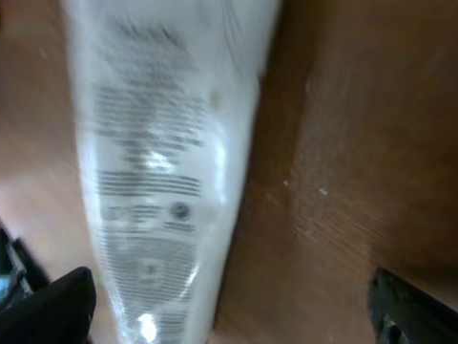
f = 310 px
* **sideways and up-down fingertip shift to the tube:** Left: 3.3 centimetres, up: 5.3 centimetres.
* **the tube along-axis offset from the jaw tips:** 5.1 centimetres.
